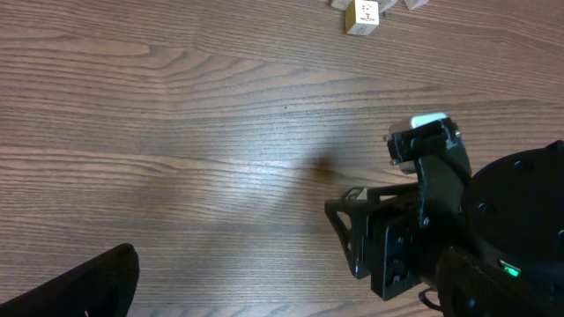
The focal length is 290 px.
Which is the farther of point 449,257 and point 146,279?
point 146,279

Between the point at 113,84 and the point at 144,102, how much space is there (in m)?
0.04

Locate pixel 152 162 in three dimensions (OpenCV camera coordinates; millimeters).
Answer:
(-141, 3, 308)

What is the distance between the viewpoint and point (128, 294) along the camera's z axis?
84 millimetres

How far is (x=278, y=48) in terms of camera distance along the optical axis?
0.35m

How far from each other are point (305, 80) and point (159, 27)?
17.7cm

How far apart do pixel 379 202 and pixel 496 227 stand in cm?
10.0

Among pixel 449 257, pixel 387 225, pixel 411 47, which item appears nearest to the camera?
pixel 449 257

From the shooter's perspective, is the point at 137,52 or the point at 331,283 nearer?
the point at 137,52

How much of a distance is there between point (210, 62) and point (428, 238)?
0.924ft

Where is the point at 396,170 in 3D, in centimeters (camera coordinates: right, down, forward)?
(14.6, 1.4, 37.0)

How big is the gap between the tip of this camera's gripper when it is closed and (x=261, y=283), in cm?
25.4

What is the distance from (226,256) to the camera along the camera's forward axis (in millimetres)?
318

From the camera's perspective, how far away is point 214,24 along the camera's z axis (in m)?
0.33

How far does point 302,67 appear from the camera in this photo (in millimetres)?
353

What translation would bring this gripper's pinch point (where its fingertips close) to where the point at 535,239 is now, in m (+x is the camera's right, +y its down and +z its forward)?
(0.098, -0.003, 0.013)

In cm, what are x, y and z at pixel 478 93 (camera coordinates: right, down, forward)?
(28.1, -9.4, 40.6)

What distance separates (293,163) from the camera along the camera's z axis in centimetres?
34.1

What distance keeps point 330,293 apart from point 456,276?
0.29 meters

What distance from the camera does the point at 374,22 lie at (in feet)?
1.13

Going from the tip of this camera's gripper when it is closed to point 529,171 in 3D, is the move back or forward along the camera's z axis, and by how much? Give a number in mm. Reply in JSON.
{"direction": "forward", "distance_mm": 28}

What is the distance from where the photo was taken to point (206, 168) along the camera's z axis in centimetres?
32.0

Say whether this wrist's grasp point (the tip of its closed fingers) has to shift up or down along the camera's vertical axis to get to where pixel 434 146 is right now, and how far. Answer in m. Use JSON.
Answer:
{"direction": "up", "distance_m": 0.042}

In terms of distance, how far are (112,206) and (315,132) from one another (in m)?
0.24

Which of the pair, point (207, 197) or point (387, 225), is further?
point (207, 197)

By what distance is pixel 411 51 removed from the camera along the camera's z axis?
1.271ft

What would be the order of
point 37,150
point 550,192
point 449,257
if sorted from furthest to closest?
point 37,150, point 550,192, point 449,257
